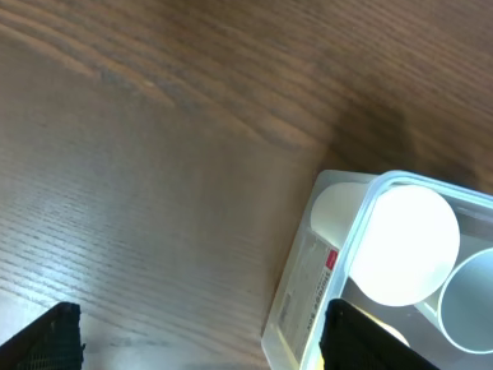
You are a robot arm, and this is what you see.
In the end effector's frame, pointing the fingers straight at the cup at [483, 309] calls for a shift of 213 mm to the right and 147 mm down.
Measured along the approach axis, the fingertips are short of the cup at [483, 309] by 156 mm.
